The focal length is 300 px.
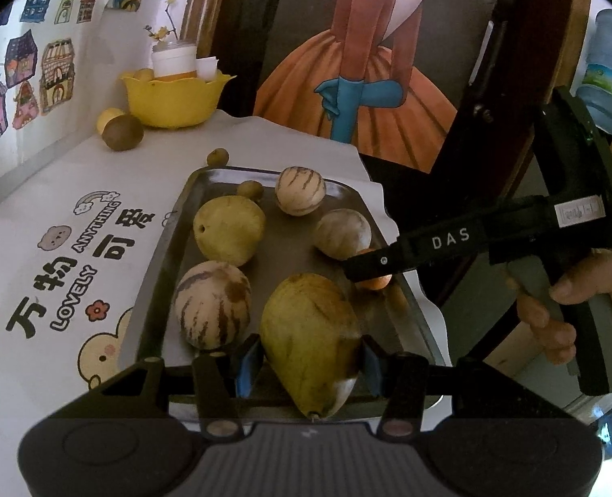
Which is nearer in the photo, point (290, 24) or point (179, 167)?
point (179, 167)

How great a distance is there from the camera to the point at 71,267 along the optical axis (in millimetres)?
184

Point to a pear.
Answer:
(229, 229)

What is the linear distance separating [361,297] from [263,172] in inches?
8.03

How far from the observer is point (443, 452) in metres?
0.045

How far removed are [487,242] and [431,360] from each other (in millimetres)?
97

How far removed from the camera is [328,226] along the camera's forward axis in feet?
0.839

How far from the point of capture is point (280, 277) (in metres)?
0.237

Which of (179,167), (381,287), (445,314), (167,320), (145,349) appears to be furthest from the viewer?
(445,314)

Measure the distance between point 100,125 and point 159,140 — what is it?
4.31 inches

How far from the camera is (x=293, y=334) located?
0.126 metres

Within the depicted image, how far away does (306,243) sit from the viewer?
281 mm

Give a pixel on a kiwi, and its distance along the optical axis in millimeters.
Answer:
(122, 132), 346 millimeters

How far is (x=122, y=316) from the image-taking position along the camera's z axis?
168 mm

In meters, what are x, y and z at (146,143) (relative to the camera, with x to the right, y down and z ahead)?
(-0.247, -0.167, 0.397)

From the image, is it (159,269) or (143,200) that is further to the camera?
(143,200)

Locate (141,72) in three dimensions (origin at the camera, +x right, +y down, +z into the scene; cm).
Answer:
(-30.0, -32.9, 41.7)

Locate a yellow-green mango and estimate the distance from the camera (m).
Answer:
(312, 344), 0.123 m

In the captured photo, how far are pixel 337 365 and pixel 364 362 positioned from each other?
1.3cm

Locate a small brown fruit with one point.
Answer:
(250, 189)

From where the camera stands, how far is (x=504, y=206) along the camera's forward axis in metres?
0.116

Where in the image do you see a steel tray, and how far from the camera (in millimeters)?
(168,247), 214 millimeters

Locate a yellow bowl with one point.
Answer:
[174,100]
